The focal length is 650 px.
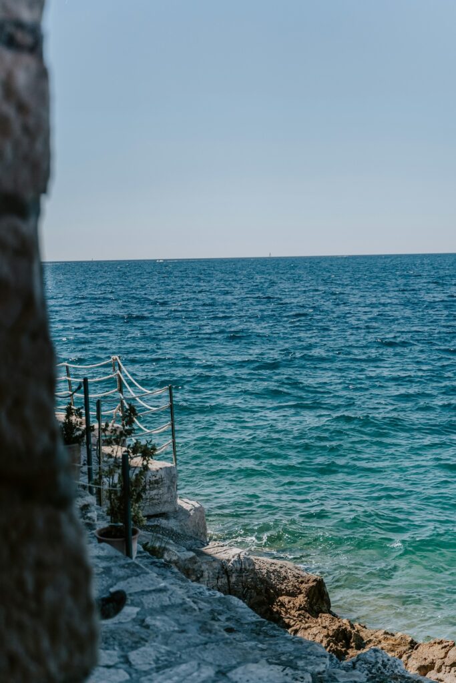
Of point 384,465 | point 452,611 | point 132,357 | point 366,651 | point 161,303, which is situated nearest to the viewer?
point 366,651

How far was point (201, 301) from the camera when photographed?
5522 cm

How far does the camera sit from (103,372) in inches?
888

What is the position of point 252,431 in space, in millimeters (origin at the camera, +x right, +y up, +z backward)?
(608, -2226, -15914)

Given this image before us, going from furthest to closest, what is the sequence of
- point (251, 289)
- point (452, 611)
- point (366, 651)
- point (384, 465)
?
point (251, 289), point (384, 465), point (452, 611), point (366, 651)

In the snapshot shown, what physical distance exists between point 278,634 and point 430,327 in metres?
33.4

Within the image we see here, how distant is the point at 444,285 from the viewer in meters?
68.9

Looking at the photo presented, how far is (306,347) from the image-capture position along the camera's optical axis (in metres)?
29.6

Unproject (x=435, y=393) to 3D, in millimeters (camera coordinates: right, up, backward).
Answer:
(6511, -1643, -20281)

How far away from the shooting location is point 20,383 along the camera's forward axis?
883 mm

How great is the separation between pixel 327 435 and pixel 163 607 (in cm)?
1169

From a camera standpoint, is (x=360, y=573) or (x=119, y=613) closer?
(x=119, y=613)

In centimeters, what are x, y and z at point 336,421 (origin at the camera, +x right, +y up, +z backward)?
(285, -211, -1694)

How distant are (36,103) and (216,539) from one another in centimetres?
969

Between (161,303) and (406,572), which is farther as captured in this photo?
(161,303)

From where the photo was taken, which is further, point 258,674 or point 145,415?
point 145,415

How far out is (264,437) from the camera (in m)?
15.4

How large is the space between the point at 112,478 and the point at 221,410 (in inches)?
455

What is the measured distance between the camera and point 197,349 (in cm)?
2895

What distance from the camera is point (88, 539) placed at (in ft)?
17.5

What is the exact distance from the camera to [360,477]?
43.1ft

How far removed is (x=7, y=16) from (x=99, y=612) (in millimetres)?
3128

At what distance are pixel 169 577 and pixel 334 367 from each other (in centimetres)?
1981
